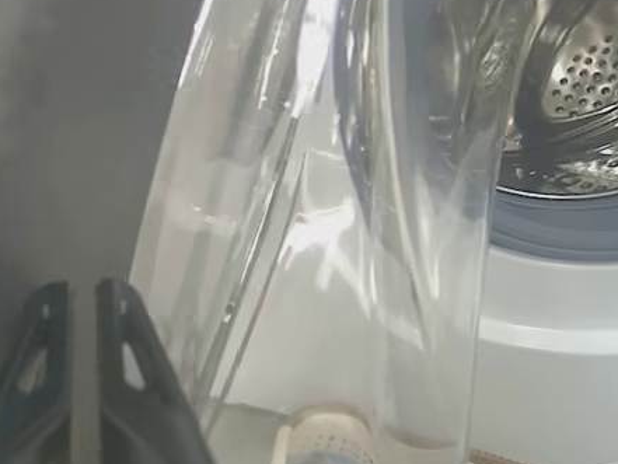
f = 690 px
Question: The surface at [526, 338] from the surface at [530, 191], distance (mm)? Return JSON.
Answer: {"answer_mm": 127}

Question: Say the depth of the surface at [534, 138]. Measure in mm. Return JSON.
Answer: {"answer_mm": 578}

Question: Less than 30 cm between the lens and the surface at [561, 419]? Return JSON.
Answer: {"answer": false}

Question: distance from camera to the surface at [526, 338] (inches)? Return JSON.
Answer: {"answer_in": 25.3}

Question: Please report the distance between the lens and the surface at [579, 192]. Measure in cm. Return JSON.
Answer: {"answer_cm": 59.1}

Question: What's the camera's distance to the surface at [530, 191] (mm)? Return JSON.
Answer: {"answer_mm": 592}

